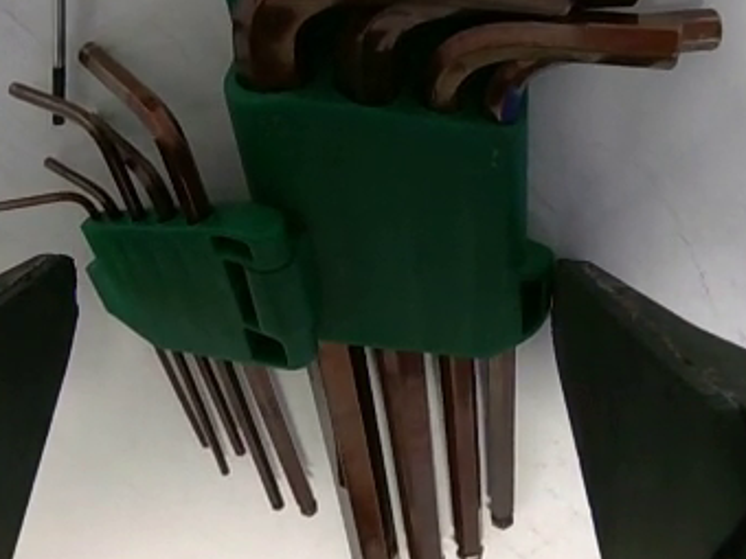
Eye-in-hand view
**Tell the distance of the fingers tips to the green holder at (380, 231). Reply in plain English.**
approx 2.5 cm

